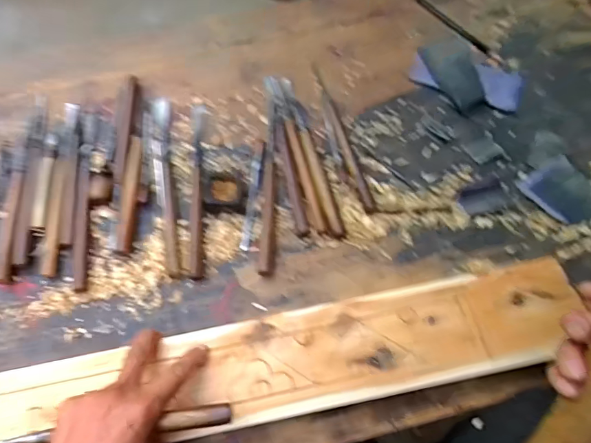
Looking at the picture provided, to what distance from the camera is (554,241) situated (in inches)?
21.45

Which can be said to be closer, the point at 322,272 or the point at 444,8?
the point at 322,272

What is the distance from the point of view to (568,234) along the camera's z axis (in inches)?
21.76

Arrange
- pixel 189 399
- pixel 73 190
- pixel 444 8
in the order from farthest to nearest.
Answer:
1. pixel 444 8
2. pixel 73 190
3. pixel 189 399

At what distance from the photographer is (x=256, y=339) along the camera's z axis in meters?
0.443

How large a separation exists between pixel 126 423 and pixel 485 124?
0.550 meters

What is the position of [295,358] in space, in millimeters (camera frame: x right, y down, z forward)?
(-1, 139, 436)

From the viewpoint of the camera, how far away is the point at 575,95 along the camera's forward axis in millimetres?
650

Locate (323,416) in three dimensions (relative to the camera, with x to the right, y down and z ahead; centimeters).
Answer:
(2.7, 19.9, 44.1)

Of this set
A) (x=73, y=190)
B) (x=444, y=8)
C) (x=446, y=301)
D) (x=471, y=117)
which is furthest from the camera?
(x=444, y=8)

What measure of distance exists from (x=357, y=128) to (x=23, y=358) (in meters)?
0.493

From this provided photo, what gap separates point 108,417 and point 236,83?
45.3 cm

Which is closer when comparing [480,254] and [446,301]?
[446,301]

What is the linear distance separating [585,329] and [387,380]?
175mm

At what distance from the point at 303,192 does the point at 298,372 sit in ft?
0.705

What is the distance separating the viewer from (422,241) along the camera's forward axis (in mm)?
527

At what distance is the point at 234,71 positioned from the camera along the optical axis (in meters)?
0.611

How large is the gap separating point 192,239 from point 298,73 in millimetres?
294

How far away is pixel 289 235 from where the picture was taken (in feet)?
1.707

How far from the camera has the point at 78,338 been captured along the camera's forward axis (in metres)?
0.458

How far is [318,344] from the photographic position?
0.444 m

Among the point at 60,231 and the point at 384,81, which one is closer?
the point at 60,231

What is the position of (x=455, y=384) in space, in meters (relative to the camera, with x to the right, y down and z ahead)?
(0.161, 0.166, 0.452)
